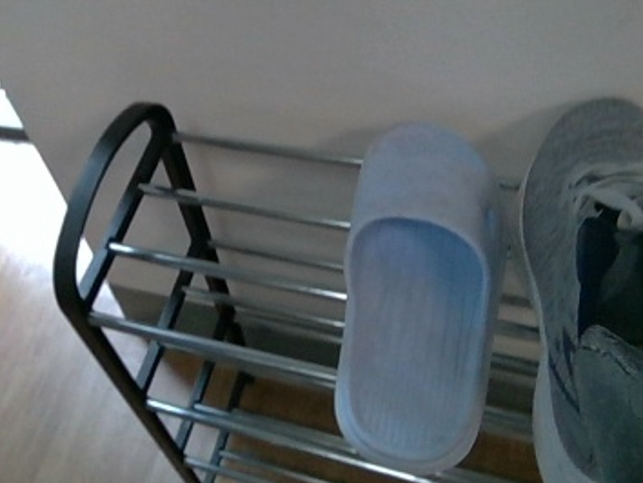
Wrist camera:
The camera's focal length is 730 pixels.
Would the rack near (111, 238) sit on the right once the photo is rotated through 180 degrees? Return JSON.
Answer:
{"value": "yes"}
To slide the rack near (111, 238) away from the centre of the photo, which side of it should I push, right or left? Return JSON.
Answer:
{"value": "right"}
